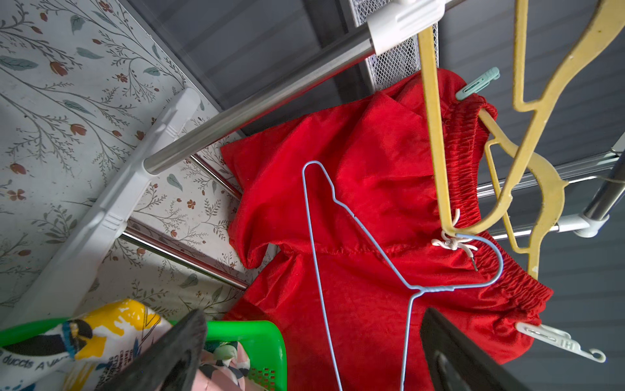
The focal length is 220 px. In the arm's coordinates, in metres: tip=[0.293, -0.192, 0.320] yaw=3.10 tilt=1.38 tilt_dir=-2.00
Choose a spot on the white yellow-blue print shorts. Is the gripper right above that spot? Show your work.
White yellow-blue print shorts: at (111, 325)
Going straight down, the gripper lands at: (102, 343)
Offset right in the image ≈ 0.001 m
Offset up in the image ≈ 0.011 m
Image right, in the arm's axes = (cos(yaw), sin(yaw)) = (cos(3.10), sin(3.10)) = (-0.999, 0.042)
Image up, in the arm's axes = (-sin(yaw), cos(yaw)) = (-0.042, -0.999)
Move = offset right × image right + offset up × image up = 0.001 × (-0.999, 0.042) + 0.011 × (-0.042, -0.999) = (-0.001, -0.011) m
Target = tip + move = (0.293, -0.192) + (-0.001, -0.011) = (0.292, -0.203) m
Distance to move = √((-0.001)² + (-0.011)²) = 0.011 m
Lined up (within 0.02 m)? 0.011 < 0.02, so yes
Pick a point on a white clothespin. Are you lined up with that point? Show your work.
White clothespin: at (558, 341)
Going straight down, the gripper lands at: (102, 343)
Offset right in the image ≈ 0.330 m
Offset up in the image ≈ 0.016 m
Image right, in the arm's axes = (cos(yaw), sin(yaw)) = (cos(3.10), sin(3.10)) = (-0.999, 0.042)
Image up, in the arm's axes = (-sin(yaw), cos(yaw)) = (-0.042, -0.999)
Move = offset right × image right + offset up × image up = 0.330 × (-0.999, 0.042) + 0.016 × (-0.042, -0.999) = (-0.330, -0.002) m
Target = tip + move = (0.293, -0.192) + (-0.330, -0.002) = (-0.037, -0.194) m
Distance to move = √((-0.330)² + (-0.002)²) = 0.330 m
Lined up (within 0.02 m)? 0.330 ≥ 0.02, so no
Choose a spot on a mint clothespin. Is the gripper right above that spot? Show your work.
Mint clothespin: at (479, 84)
Going straight down, the gripper lands at: (102, 343)
Offset right in the image ≈ 0.148 m
Offset up in the image ≈ 0.290 m
Image right, in the arm's axes = (cos(yaw), sin(yaw)) = (cos(3.10), sin(3.10)) = (-0.999, 0.042)
Image up, in the arm's axes = (-sin(yaw), cos(yaw)) = (-0.042, -0.999)
Move = offset right × image right + offset up × image up = 0.148 × (-0.999, 0.042) + 0.290 × (-0.042, -0.999) = (-0.160, -0.283) m
Target = tip + move = (0.293, -0.192) + (-0.160, -0.283) = (0.133, -0.475) m
Distance to move = √((-0.160)² + (-0.283)²) = 0.325 m
Lined up (within 0.02 m)? 0.325 ≥ 0.02, so no
